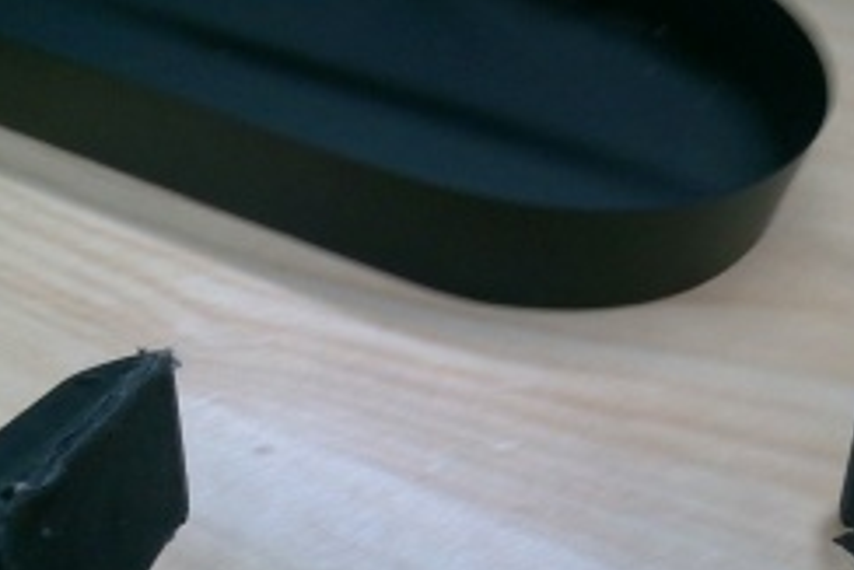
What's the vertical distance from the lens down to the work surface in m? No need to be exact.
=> about 0.12 m
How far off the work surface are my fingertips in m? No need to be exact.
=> about 0.03 m
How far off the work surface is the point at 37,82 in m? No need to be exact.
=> about 0.02 m
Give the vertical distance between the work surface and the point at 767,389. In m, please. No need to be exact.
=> about 0.00 m
